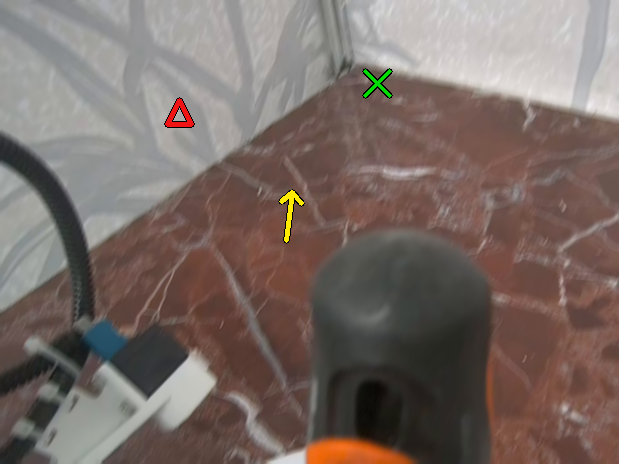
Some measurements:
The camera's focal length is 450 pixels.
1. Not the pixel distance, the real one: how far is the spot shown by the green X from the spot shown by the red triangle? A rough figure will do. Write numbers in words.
twenty-seven centimetres
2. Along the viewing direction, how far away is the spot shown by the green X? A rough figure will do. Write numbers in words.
sixty-seven centimetres
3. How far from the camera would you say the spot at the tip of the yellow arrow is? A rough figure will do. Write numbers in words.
fifty-two centimetres
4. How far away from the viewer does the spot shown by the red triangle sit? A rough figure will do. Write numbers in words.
sixty-five centimetres
